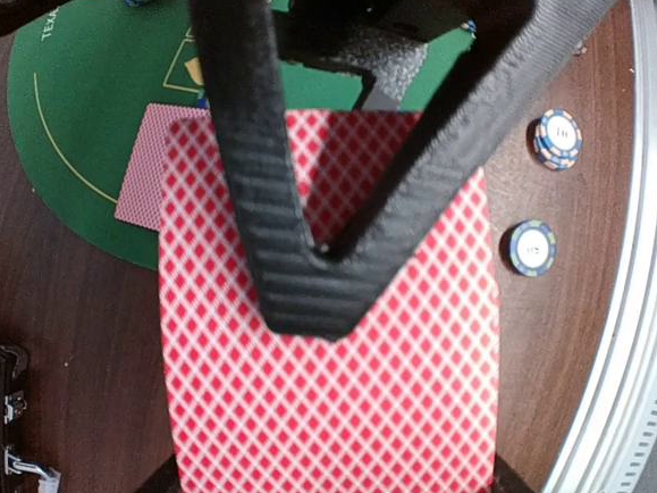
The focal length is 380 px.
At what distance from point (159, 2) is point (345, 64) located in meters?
0.26

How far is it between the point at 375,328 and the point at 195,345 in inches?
1.24

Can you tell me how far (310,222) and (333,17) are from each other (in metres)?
0.07

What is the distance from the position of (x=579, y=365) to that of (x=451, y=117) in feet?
0.98

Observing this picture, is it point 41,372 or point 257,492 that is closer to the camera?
point 257,492

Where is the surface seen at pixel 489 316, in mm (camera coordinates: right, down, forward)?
(29, 13, 64)

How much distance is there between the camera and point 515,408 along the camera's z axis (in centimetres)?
25.2

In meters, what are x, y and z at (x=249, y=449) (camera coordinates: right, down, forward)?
(-0.014, 0.036, 0.061)

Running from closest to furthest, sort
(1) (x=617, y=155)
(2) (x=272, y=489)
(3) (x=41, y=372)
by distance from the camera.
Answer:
(2) (x=272, y=489), (3) (x=41, y=372), (1) (x=617, y=155)

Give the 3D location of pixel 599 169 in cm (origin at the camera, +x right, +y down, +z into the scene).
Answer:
(22.8, -6.6, 26.2)

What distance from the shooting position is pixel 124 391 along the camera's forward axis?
244 mm

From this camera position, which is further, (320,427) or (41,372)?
(41,372)

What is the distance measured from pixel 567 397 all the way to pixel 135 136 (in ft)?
1.29

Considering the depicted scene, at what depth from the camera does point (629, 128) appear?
0.870ft

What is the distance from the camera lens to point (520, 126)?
261mm

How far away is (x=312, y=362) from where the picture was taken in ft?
0.20

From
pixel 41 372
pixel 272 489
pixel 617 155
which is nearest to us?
pixel 272 489

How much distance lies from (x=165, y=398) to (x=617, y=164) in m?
0.41

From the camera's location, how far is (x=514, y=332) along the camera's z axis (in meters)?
0.25

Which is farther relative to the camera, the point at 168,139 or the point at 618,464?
the point at 618,464

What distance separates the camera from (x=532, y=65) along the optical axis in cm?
4.5

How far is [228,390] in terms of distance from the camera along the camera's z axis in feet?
0.20

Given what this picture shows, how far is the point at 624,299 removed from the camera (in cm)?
25.7
